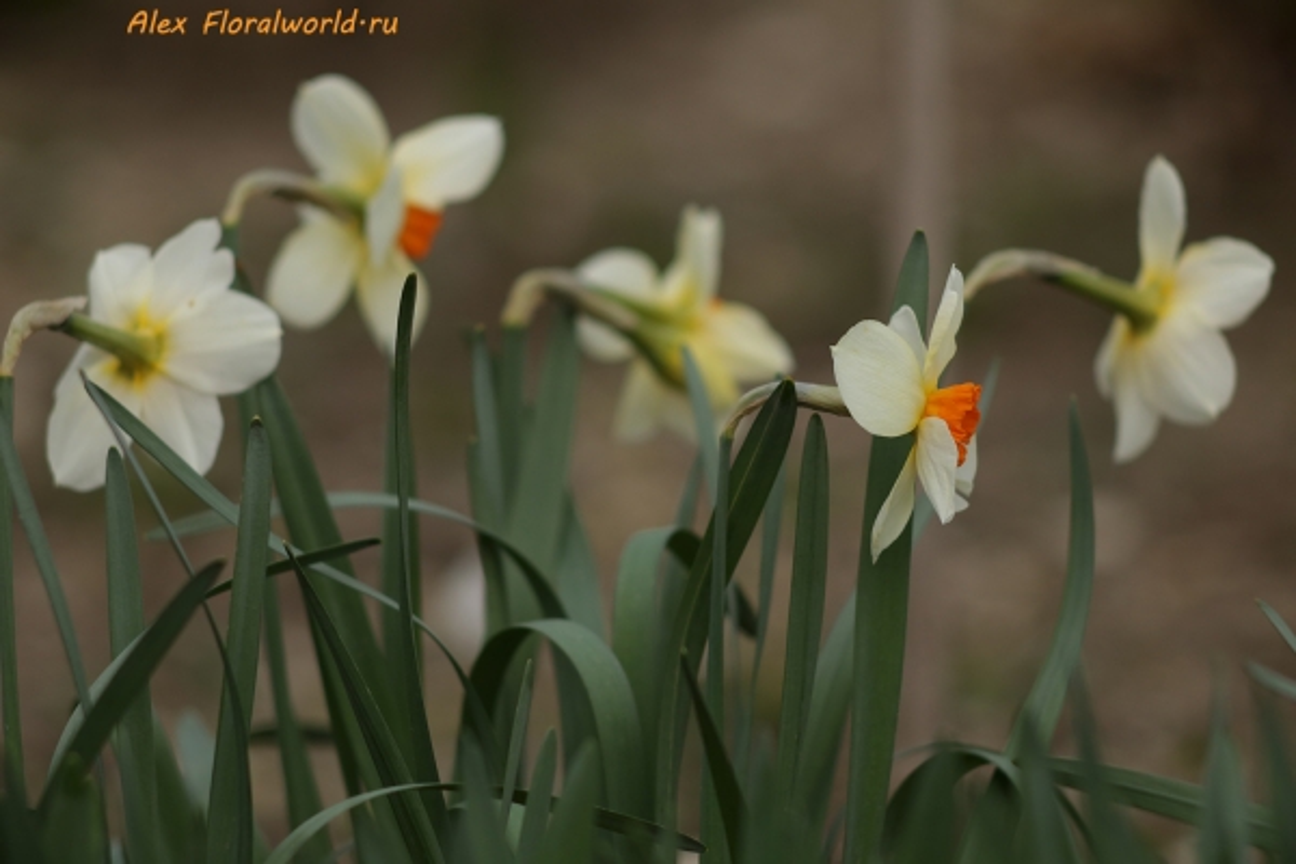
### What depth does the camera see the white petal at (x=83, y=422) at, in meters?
0.456 meters

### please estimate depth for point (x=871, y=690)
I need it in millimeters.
417 millimeters

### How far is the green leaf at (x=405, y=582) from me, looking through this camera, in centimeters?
40.2 centimeters

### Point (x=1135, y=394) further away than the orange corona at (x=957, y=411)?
yes

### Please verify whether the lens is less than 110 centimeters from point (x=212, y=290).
yes

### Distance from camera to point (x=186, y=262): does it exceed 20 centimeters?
yes

